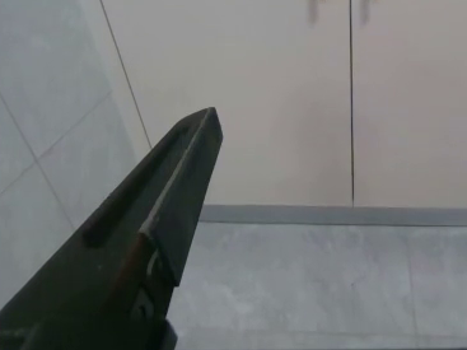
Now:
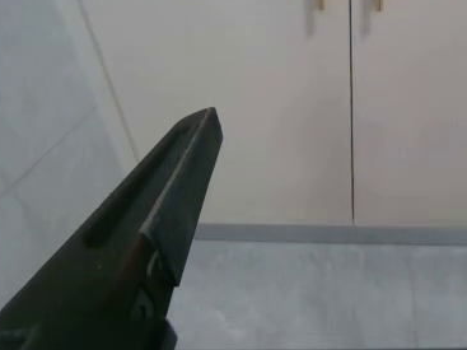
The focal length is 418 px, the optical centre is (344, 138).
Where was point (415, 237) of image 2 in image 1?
[412, 219]
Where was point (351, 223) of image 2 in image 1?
[351, 204]
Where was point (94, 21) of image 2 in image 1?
[110, 10]
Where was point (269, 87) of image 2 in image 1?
[274, 73]
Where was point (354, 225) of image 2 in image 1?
[353, 206]
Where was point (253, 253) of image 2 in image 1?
[258, 236]
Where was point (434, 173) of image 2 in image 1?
[430, 156]
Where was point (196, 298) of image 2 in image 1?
[204, 277]
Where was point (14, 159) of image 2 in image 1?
[38, 138]
